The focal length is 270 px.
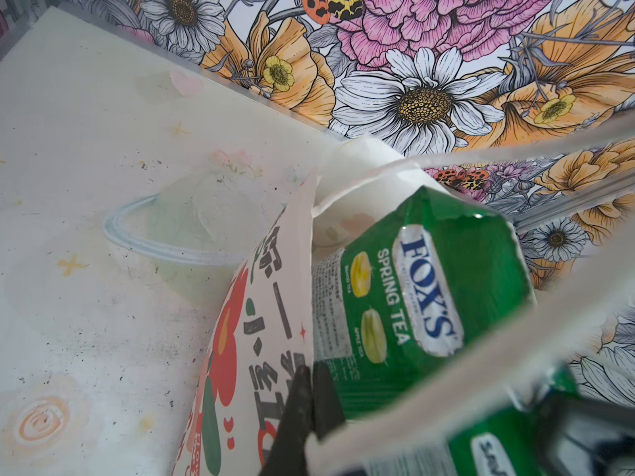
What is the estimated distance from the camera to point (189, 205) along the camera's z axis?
363mm

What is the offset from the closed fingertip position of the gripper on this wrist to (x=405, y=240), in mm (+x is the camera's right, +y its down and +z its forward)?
(35, -47, 4)

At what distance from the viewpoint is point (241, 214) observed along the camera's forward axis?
395 mm

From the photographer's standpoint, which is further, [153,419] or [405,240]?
[153,419]

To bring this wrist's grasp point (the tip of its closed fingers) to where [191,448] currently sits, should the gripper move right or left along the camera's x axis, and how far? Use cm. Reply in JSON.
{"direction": "left", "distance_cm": 8.5}

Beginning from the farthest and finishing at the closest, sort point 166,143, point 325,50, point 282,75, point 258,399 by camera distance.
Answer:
1. point 282,75
2. point 325,50
3. point 166,143
4. point 258,399

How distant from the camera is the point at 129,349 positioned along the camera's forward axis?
0.280 metres

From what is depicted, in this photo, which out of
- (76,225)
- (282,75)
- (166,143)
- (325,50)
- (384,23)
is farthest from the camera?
(282,75)

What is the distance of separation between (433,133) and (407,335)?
59.7 cm

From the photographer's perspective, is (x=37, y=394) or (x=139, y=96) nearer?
(x=37, y=394)

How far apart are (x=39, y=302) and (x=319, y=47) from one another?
0.491m

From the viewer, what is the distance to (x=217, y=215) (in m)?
0.376

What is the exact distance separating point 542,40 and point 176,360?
0.678m

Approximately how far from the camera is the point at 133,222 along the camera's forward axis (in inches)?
12.71

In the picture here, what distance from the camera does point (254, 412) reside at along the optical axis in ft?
0.362

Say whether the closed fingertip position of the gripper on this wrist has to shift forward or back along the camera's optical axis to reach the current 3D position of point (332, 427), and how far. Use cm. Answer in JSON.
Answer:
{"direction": "back", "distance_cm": 2.7}

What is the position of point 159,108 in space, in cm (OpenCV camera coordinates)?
(-23.7, -18.2, 39.1)

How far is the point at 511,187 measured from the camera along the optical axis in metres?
0.744

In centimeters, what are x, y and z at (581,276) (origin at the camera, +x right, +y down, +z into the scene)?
(8.4, 1.1, 8.8)

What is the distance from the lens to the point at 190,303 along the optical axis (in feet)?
1.058

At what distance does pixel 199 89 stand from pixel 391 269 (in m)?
0.472

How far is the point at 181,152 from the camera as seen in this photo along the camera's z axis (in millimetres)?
384

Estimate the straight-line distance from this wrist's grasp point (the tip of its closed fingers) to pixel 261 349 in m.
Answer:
0.027

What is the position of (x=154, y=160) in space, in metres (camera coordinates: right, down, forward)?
(-0.224, -0.100, 0.360)

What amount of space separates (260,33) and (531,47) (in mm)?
445

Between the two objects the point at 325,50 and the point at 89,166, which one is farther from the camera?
the point at 325,50

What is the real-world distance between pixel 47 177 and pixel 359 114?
50.4cm
